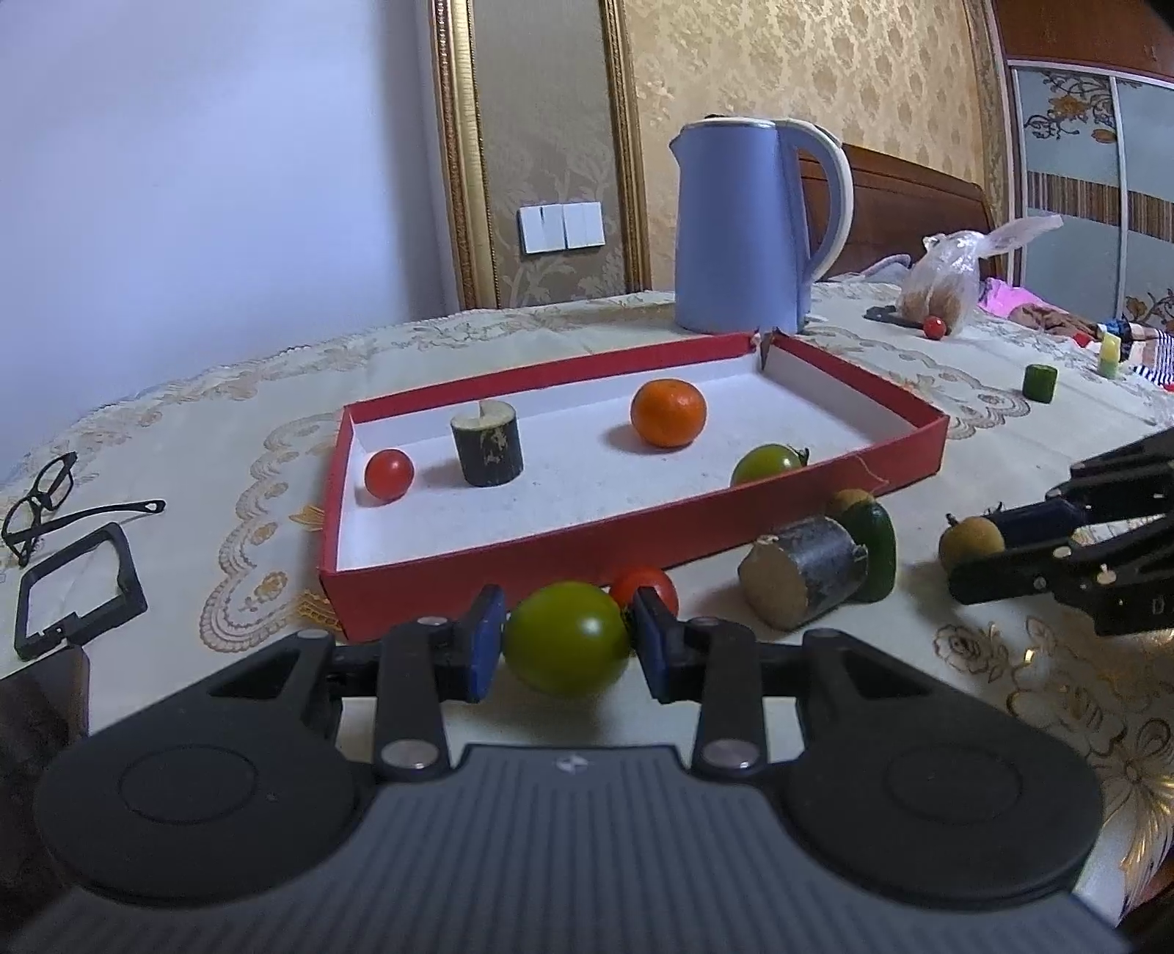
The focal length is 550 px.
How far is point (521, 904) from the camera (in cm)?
3.8
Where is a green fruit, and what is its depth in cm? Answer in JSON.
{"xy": [564, 641], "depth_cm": 13.2}
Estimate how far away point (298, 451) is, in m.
0.353
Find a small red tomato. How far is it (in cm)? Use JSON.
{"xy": [389, 475], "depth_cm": 27.5}
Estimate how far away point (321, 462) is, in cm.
33.1
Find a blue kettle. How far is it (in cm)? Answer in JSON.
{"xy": [748, 266], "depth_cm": 50.0}
